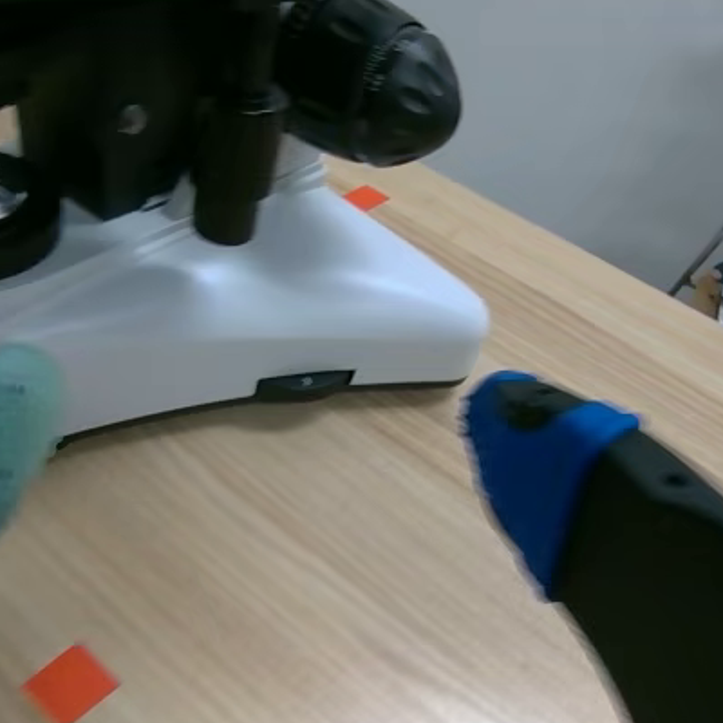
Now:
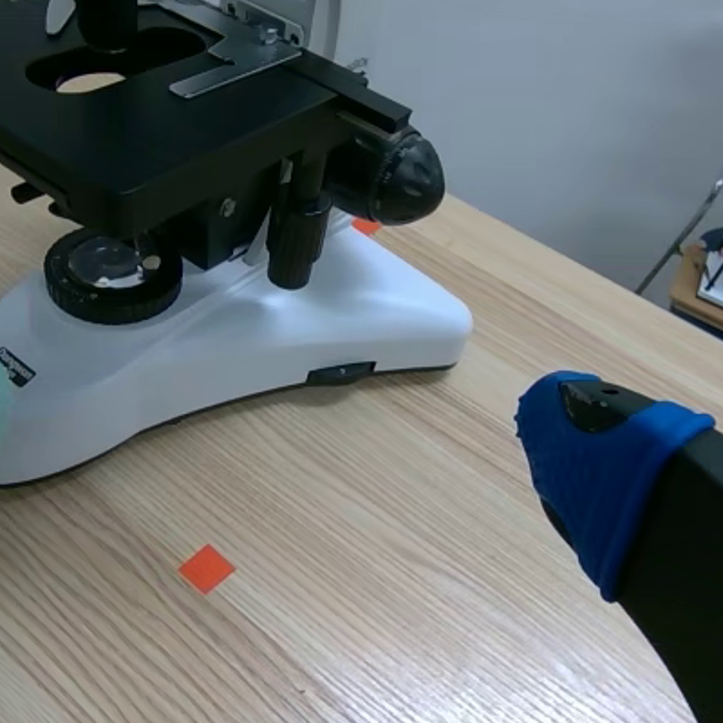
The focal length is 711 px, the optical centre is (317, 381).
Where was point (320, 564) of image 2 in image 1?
[258, 677]
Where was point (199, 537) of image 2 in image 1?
[67, 631]
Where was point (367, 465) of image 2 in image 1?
[338, 519]
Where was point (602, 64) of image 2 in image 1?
[609, 80]
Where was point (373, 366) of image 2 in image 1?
[350, 376]
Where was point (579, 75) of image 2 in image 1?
[583, 92]
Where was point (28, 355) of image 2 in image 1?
out of view
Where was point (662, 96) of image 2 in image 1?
[672, 117]
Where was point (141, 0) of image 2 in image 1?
out of view
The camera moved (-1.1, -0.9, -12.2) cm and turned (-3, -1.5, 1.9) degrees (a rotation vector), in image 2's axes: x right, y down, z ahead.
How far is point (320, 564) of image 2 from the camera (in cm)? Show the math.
In image 1: (258, 677)
Lens distortion: small
Without the rotation = (258, 677) rotated by (3, 1.5, -1.9) degrees = (287, 635)
Disparity in y = 635 - 564 = 71 px
Pixels from centre = 635 - 381 = 254 px
Depth = (focal length × move down - pixels from centre × move ahead) / disparity = (711 × (-0.9) - 254 × (-12.2)) / 71 = (-639.9 - (-3098.8)) / 71 = 2458.9 / 71 = 34.6 cm
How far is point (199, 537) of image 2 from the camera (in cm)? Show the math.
In image 1: (67, 631)
Lens distortion: small
Without the rotation = (67, 631) rotated by (3, 1.5, -1.9) degrees = (99, 596)
Disparity in x = 99 - 199 = -100 px
Pixels from centre = 99 - 317 = -218 px
Depth = (focal length × move right - pixels from centre × move ahead) / disparity = (711 × (-1.1) - (-218) × (-12.2)) / (-100) = (-782.1 - 2659.6) / (-100) = -3441.7 / (-100) = 34.4 cm
